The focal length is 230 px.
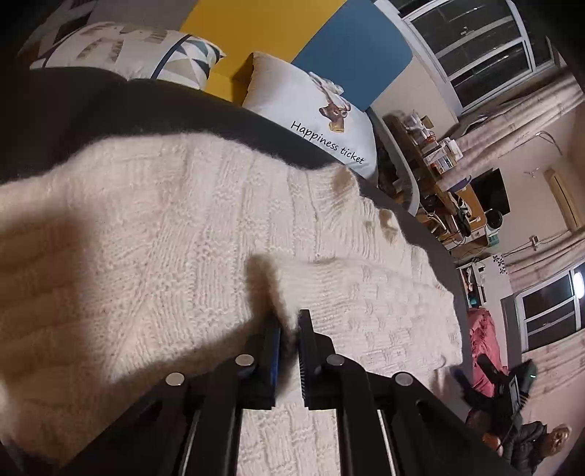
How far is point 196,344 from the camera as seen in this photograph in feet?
0.28

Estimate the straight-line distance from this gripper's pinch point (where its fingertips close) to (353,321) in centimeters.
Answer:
4.8

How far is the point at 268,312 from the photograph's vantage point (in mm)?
112

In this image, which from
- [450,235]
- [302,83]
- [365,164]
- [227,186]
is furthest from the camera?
[450,235]

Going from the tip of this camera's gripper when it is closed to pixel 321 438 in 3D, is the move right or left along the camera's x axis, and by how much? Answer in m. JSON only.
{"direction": "right", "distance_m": 0.021}

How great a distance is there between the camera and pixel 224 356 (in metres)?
0.09

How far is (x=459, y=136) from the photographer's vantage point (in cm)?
101.5

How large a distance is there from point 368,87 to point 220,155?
32.78 inches

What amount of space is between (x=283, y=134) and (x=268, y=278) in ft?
0.58

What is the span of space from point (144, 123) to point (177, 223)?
96 millimetres

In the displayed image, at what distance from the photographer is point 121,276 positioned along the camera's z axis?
0.237 feet

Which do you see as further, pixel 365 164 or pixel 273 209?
pixel 365 164

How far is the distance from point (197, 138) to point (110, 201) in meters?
0.07

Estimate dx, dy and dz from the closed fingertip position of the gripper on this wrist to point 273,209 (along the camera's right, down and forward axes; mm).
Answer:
(-9, -64, 9)

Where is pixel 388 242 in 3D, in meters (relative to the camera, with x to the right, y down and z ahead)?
(0.113, -0.014, 0.233)

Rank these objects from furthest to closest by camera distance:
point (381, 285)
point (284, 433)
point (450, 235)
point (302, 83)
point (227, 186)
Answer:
point (450, 235)
point (302, 83)
point (381, 285)
point (227, 186)
point (284, 433)

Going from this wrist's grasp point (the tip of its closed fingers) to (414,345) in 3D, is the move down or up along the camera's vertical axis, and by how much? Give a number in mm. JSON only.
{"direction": "down", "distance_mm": 60}

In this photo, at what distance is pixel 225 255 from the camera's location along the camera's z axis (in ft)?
0.36

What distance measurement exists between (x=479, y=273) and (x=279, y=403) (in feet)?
9.22

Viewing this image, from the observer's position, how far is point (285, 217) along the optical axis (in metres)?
0.14

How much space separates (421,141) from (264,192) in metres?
1.26

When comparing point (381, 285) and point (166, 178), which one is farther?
point (381, 285)

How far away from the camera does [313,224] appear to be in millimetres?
159

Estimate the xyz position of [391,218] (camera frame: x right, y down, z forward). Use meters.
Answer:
(0.128, -0.046, 0.256)

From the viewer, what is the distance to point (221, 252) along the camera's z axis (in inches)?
4.26

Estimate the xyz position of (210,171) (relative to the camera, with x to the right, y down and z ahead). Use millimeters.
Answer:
(-43, -47, 115)
